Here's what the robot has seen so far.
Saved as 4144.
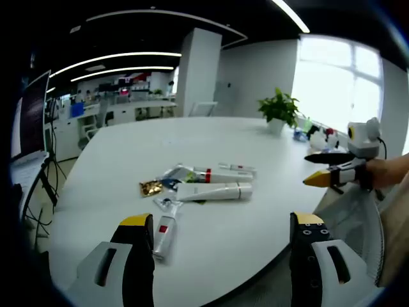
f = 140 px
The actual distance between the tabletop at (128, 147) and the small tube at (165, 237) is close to 49.7cm.
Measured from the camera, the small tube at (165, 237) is 18.7cm away.
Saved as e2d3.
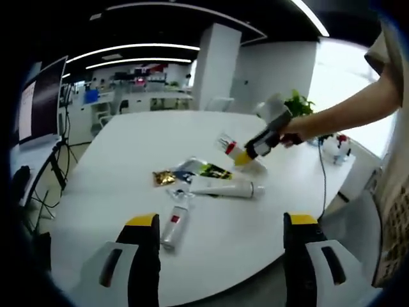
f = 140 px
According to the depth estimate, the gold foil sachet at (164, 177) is 34.7cm from the camera.
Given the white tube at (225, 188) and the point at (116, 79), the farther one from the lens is the point at (116, 79).
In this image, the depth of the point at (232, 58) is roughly 236.0cm.
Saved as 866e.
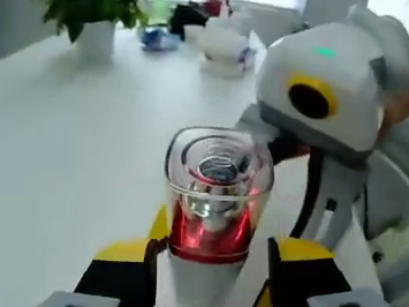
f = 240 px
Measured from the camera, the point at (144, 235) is 24.4cm away.
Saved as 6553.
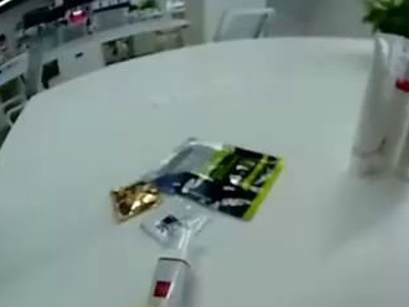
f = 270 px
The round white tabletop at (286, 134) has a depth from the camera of 42.2cm.
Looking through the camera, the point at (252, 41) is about 115.7cm away.
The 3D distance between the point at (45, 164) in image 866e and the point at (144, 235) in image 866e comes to 19.3cm.
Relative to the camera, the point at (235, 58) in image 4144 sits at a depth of 272.0cm.
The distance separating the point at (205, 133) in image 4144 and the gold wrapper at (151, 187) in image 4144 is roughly 52.9cm.
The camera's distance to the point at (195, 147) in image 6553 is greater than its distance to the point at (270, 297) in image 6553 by 20.9cm.
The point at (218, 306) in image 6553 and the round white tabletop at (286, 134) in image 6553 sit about 29.6cm from each other.
